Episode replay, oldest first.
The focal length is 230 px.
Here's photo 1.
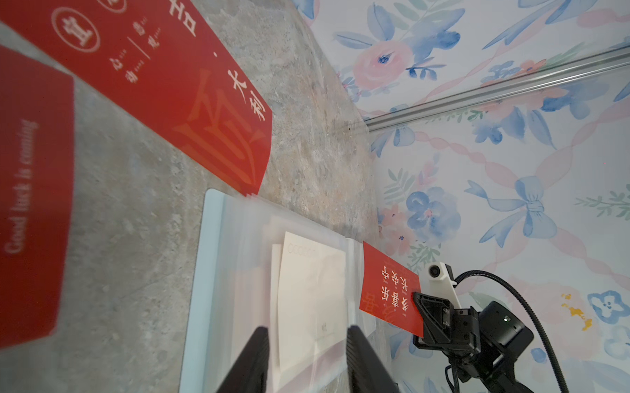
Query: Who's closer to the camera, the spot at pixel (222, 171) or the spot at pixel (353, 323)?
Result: the spot at pixel (222, 171)
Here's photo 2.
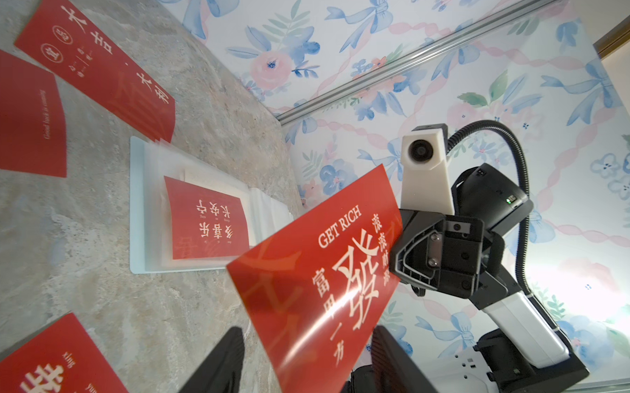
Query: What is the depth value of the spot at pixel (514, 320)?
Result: around 323mm
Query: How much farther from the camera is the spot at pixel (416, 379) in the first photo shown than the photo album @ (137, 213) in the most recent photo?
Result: 416mm
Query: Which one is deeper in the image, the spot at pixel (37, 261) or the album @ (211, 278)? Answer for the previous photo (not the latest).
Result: the album @ (211, 278)
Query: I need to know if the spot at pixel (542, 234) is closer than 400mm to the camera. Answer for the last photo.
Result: no
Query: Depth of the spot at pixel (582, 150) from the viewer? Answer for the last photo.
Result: around 681mm
